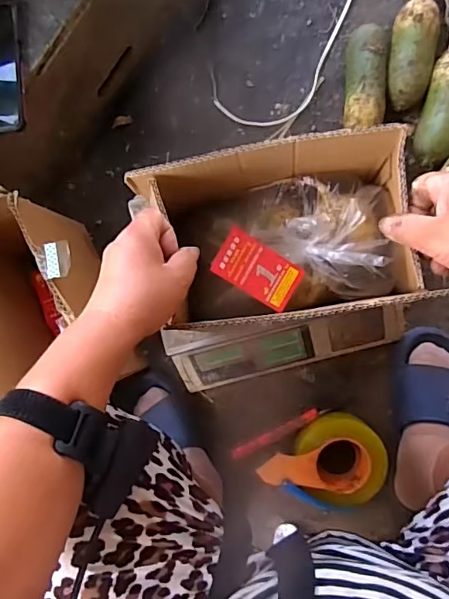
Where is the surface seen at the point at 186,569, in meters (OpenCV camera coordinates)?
(-0.031, 0.224, 0.407)

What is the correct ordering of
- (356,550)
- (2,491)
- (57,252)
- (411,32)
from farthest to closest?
(411,32) → (57,252) → (356,550) → (2,491)

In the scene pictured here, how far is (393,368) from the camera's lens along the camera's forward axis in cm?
72.9

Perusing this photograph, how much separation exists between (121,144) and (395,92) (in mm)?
422

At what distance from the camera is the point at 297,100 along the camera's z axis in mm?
765

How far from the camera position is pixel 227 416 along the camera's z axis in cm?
78.3

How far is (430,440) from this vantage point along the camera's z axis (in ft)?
2.095

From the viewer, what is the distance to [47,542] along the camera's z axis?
0.977 ft

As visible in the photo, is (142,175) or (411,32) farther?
(411,32)

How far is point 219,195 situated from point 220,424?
0.399 m

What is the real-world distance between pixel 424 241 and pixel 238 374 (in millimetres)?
426

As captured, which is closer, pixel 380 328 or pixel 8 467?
pixel 8 467

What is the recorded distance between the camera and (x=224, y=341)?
0.691 meters

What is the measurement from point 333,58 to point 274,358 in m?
0.464

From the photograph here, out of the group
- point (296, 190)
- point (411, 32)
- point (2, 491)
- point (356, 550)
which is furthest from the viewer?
point (411, 32)

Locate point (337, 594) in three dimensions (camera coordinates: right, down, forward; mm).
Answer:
(84, 221, 372)

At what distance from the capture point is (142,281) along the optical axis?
36.9 centimetres

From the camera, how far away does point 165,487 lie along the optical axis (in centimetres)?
41.8

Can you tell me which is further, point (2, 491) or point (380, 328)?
point (380, 328)

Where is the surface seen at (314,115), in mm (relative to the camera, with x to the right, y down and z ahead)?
(136, -279, 761)

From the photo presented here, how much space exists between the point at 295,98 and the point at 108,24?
0.289 metres

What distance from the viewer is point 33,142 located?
684 mm

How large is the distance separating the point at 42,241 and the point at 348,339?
439mm
